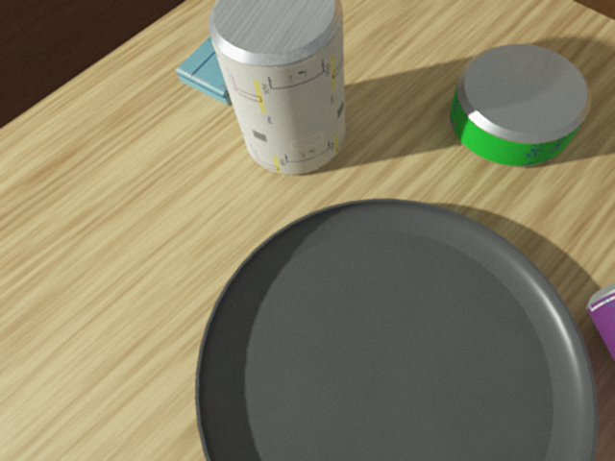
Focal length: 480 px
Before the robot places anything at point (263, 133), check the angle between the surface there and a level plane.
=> 90°
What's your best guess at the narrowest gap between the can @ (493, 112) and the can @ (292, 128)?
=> 75 millimeters
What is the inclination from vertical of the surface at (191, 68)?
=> 90°
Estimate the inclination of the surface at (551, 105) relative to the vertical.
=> 90°
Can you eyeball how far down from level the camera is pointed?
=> 63°
